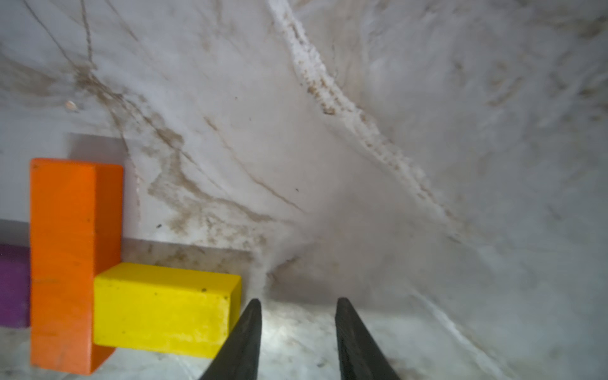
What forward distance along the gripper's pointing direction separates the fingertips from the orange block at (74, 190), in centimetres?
1.5
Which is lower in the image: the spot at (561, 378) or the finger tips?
the spot at (561, 378)
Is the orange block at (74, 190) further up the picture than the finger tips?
yes
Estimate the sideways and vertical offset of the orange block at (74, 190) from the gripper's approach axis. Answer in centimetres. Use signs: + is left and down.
9.4, -4.7
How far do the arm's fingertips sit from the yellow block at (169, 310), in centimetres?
5.7
